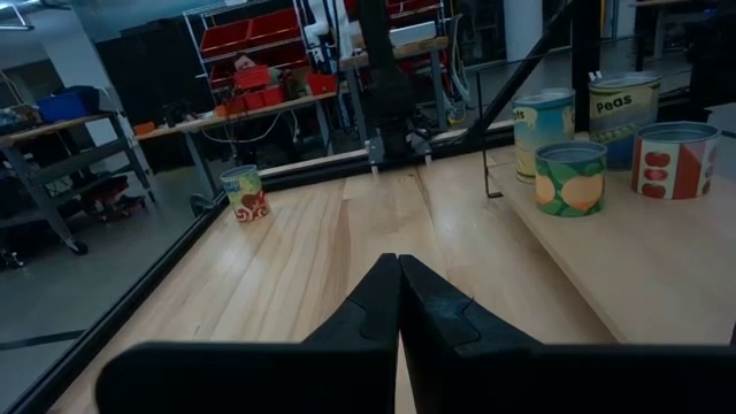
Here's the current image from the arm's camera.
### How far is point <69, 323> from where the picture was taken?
198 cm

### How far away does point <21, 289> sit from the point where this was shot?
251 cm

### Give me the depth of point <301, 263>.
48 cm

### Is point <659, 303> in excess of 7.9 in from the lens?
yes

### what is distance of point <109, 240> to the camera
299 cm

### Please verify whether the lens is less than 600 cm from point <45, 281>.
yes

